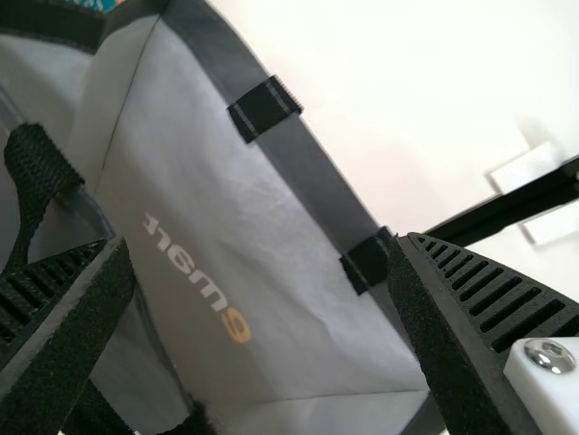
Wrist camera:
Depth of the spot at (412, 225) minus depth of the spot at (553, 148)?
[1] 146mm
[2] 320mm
[1] 146mm
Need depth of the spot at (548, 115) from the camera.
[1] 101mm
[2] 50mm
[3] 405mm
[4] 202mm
[3] 405mm
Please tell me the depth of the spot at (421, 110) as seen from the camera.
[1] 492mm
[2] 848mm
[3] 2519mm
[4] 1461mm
[1] 492mm
